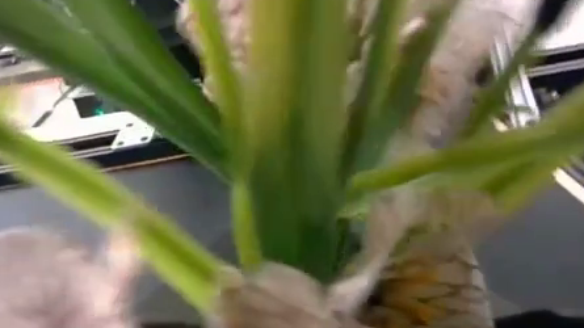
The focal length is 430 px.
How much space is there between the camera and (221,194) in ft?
1.423

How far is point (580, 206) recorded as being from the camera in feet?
1.158

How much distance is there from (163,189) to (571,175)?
0.391m

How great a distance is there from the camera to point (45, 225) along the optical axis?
1.395ft

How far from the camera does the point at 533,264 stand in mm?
309

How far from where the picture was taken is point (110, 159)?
0.515 m

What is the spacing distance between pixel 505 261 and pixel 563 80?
0.338 meters

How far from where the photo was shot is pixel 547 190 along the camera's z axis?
0.374 meters

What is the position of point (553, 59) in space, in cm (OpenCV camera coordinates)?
(35.8, -14.4, 60.1)

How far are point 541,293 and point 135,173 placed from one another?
40.9cm

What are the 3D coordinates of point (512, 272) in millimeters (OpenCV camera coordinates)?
(153, 75, 305)

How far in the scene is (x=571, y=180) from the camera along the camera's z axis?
0.382 meters

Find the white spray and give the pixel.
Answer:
(419,310)

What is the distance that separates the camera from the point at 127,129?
563 mm
